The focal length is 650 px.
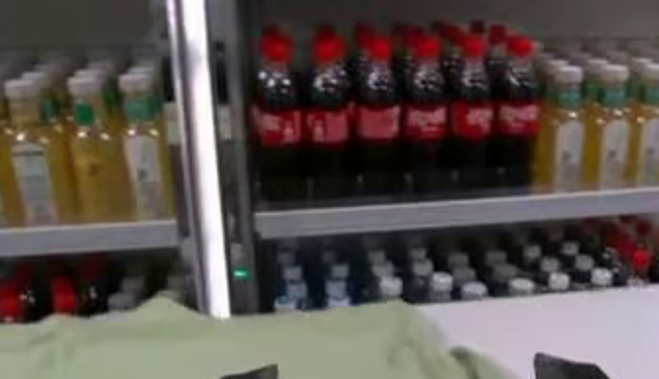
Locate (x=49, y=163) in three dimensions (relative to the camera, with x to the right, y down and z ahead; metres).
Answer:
(-0.373, -0.033, 0.916)

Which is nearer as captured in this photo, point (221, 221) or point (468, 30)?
point (221, 221)

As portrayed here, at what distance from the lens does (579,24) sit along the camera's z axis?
1.265 metres

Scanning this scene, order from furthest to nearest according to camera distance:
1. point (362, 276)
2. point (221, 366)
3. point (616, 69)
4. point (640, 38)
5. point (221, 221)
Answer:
point (640, 38)
point (362, 276)
point (616, 69)
point (221, 221)
point (221, 366)

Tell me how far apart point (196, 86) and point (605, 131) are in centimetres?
59.5

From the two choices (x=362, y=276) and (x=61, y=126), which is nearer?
(x=61, y=126)

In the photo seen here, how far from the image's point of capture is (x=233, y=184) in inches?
34.56

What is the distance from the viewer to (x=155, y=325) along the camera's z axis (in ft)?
1.525

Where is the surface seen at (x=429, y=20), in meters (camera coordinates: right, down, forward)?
(0.189, -0.315, 1.226)

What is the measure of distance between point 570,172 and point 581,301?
537 millimetres

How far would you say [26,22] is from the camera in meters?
1.178

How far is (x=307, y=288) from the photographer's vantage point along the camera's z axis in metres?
1.087

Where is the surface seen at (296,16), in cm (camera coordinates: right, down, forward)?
(-5.5, -30.3, 117.9)

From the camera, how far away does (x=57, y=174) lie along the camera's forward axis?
3.030 ft

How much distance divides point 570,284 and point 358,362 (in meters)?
0.722

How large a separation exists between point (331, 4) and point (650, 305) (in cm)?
87.3

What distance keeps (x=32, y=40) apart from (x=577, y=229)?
3.374 feet

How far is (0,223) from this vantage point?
0.926 metres

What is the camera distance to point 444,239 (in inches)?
46.40

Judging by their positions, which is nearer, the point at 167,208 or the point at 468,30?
the point at 167,208

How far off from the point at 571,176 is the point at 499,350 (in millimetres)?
629

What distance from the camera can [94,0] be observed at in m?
1.178

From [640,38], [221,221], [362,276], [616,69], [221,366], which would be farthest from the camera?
[640,38]
